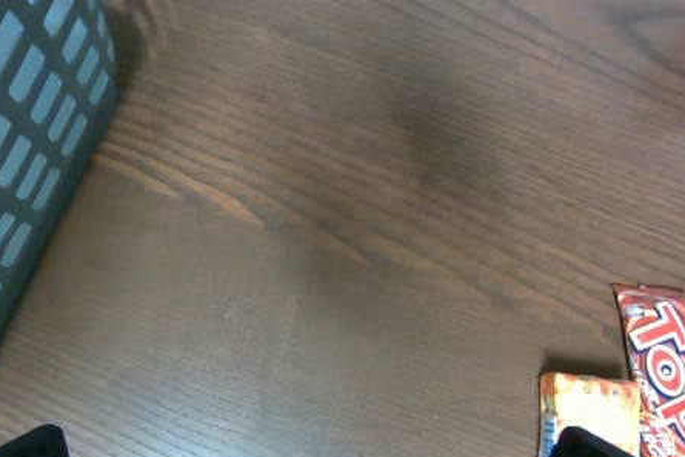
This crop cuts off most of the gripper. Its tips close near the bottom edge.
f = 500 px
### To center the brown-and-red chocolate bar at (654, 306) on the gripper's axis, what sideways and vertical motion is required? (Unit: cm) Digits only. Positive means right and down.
23.7, 9.5

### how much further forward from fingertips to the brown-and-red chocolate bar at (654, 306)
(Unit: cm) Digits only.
22.6

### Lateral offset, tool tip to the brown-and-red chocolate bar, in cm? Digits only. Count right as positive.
23.7

